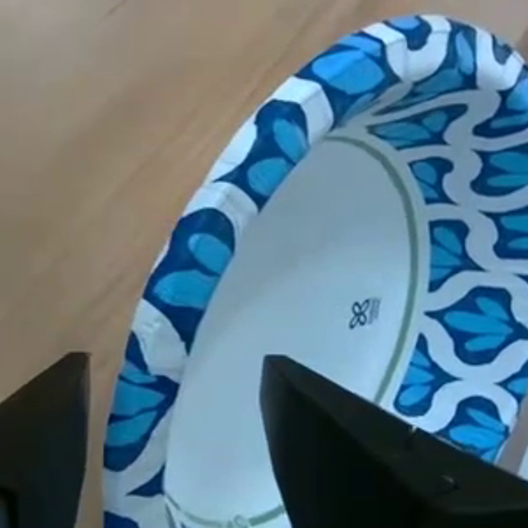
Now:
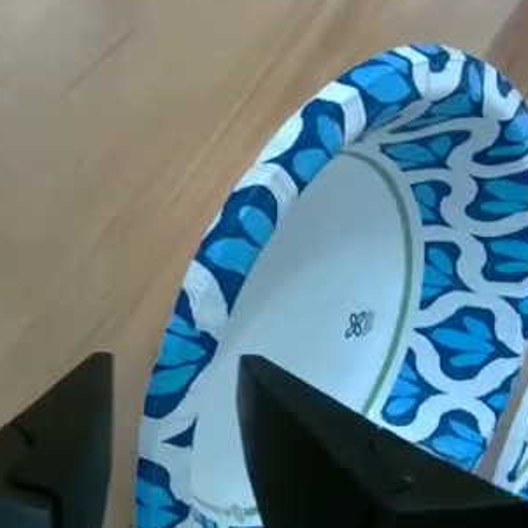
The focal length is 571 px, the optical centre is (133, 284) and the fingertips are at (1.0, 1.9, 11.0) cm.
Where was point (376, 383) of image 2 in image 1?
[386, 372]
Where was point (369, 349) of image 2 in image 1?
[376, 338]
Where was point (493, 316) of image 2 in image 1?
[509, 296]
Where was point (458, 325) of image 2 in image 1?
[471, 307]
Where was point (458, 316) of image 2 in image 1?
[471, 297]
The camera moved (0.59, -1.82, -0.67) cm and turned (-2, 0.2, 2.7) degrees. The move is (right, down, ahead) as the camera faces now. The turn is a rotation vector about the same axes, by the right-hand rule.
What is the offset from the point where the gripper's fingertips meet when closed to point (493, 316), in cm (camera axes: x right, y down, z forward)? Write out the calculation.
Match in image 1: (509, 296)
Lens distortion: small
With the camera's turn undone = (509, 296) rotated by (2, -0.2, -2.7) degrees = (506, 258)
Parallax in y = 258 - 316 = -58 px
Pixels from centre = 258 - 284 = -26 px
Depth = (focal length * move down - pixels from centre * move ahead) / parallax = (571 * (-1.82) - (-26) * (-0.67)) / (-58) = (-1039.22 - 17.42) / (-58) = -1056.64 / (-58) = 18.2 cm
Right of the camera ~ 11.6 cm
Down from the camera ~ 1.1 cm
Offset = (right, down, depth) - fingertips = (11.6, 1.1, 18.2) - (1.0, 1.9, 11.0) = (10.6, -0.8, 7.2) cm
Between the fingers? no
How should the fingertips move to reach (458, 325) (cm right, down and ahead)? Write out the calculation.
Match in image 1: (471, 307)
Lens distortion: small
With the camera's turn undone = (471, 307) rotated by (2, -0.2, -2.7) degrees = (468, 271)
Parallax in y = 271 - 325 = -54 px
Pixels from centre = 271 - 284 = -13 px
Depth = (focal length * move down - pixels from centre * move ahead) / parallax = (571 * (-1.82) - (-13) * (-0.67)) / (-54) = (-1039.22 - 8.71) / (-54) = -1047.93 / (-54) = 19.4 cm
Right of the camera ~ 11.2 cm
Down from the camera ~ 1.4 cm
Offset = (right, down, depth) - fingertips = (11.2, 1.4, 19.4) - (1.0, 1.9, 11.0) = (10.2, -0.5, 8.4) cm
Between the fingers? no
